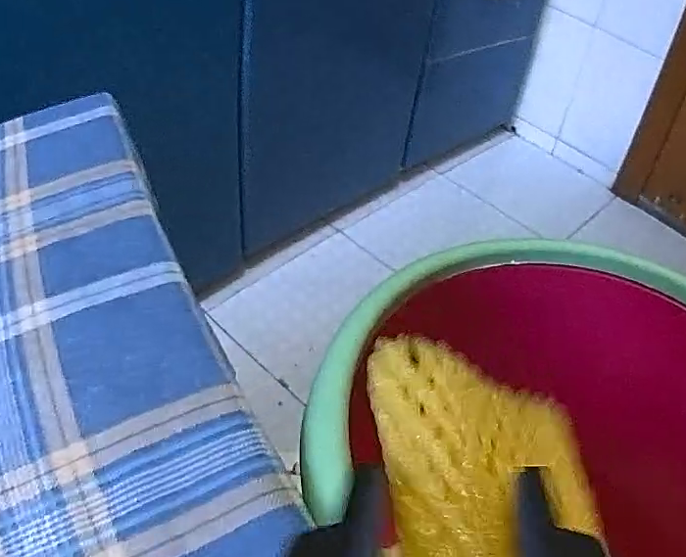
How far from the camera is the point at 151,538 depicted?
0.161m

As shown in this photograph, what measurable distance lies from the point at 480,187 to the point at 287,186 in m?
0.469

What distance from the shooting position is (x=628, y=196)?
1.245m

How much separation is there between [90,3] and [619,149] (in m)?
1.111

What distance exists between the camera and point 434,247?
3.597 feet

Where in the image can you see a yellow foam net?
[467,497]

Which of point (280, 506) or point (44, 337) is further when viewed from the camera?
point (44, 337)

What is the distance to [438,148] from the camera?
121.3cm

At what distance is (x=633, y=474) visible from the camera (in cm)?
34.3

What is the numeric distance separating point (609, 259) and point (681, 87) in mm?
987

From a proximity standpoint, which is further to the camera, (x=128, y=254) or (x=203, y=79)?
(x=203, y=79)

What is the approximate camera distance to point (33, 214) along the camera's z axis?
0.260 metres

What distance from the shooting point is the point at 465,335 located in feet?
1.005

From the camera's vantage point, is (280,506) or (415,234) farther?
(415,234)

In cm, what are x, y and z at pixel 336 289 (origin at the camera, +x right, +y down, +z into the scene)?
(-1.1, 1.8, 100.6)

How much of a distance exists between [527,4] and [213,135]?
0.746 m

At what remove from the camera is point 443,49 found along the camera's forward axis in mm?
1022

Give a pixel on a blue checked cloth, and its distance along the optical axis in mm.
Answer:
[8, 362], 200 mm

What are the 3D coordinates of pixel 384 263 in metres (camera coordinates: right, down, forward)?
(0.072, -0.026, 1.056)
